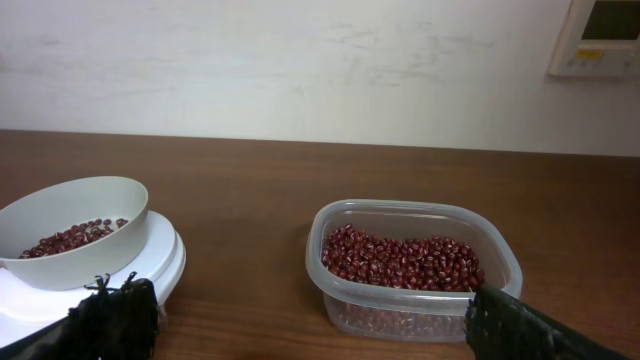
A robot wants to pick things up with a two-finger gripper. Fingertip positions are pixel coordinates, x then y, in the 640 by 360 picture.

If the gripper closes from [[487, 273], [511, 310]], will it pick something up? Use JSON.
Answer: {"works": false, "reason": "too_narrow"}

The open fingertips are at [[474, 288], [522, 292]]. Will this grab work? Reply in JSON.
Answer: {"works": true}

